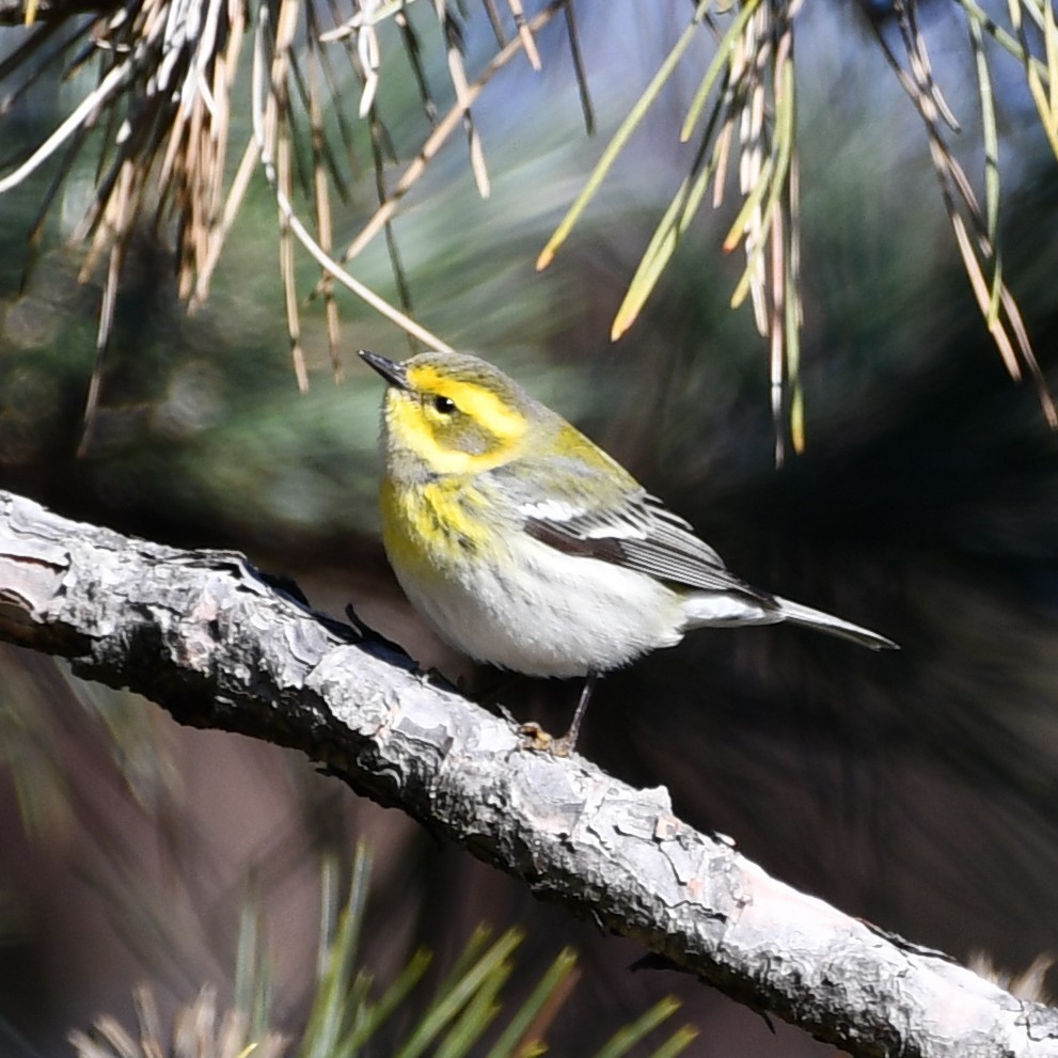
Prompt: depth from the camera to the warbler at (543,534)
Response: 44.8 cm.

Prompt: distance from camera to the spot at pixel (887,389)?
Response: 37.8 cm.

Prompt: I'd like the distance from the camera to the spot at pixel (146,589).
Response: 34.3 cm.

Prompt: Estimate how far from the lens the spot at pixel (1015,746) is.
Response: 37.4 cm.

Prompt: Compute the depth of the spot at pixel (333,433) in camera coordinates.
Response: 39.2 cm.

